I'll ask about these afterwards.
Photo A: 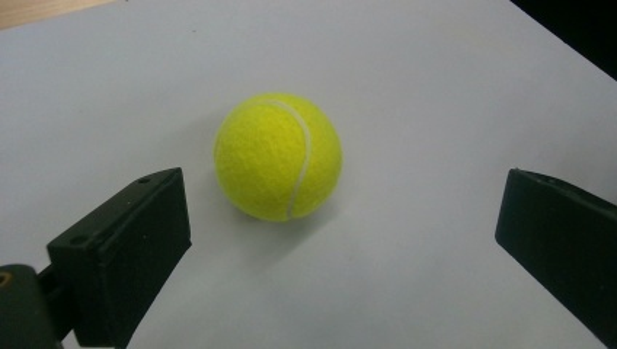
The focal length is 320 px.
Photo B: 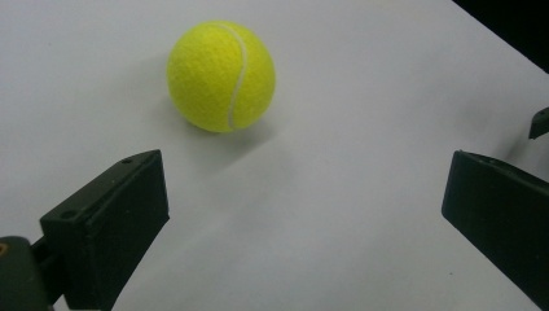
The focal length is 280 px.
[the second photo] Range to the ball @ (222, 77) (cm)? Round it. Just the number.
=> 15
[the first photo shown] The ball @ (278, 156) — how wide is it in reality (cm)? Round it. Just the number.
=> 6
